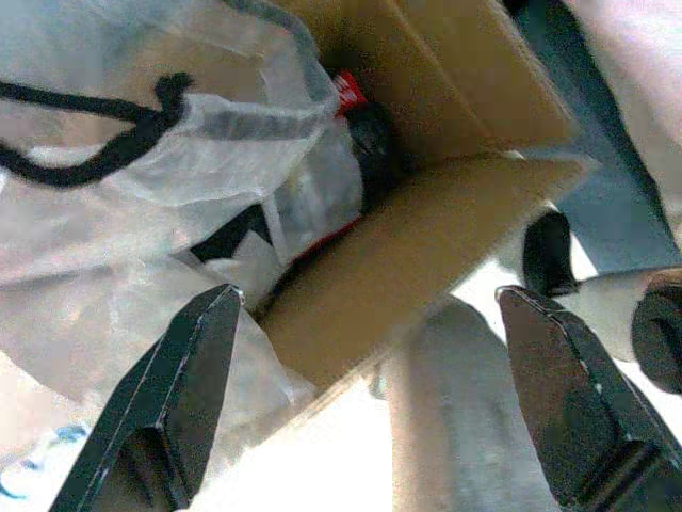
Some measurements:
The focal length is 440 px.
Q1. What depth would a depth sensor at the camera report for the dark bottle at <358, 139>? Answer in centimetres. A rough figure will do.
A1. Roughly 43 centimetres.

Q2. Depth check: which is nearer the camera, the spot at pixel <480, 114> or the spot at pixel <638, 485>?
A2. The spot at pixel <638, 485>.

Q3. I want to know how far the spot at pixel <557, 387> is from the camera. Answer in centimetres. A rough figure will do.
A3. Roughly 8 centimetres.

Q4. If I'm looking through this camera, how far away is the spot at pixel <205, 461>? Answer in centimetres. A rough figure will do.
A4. Roughly 8 centimetres.

